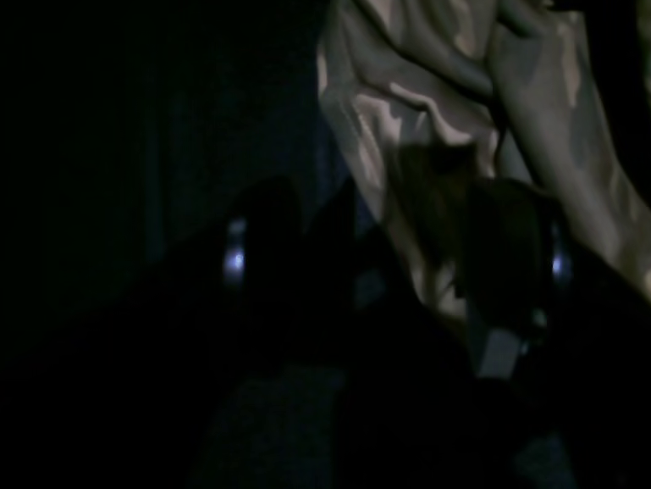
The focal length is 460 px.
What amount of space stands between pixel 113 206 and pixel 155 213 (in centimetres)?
3.1

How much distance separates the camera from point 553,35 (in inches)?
5.73

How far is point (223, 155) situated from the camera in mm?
244

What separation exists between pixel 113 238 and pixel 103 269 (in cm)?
1.9

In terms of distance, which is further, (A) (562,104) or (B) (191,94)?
(B) (191,94)

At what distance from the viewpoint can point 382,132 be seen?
0.19 metres

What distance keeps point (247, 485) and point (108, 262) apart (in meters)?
0.14

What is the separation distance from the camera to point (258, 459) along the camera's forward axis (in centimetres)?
22.0

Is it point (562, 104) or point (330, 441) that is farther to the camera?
point (330, 441)

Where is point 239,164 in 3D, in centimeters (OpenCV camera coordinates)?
(-4.2, -4.0, 23.8)

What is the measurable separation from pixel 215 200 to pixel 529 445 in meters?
0.18

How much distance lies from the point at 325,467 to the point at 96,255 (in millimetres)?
175

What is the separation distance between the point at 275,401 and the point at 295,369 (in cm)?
1.9

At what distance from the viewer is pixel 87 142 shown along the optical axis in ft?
0.94

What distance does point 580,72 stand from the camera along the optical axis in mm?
142

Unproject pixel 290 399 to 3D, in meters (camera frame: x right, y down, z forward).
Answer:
(-0.015, 0.070, 0.213)

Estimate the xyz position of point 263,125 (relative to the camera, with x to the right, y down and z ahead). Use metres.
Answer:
(-0.029, -0.058, 0.232)

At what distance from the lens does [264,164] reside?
0.755 ft

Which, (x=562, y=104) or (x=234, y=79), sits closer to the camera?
(x=562, y=104)

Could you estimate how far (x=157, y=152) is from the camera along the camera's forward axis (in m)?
0.26

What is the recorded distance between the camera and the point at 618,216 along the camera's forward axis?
129mm
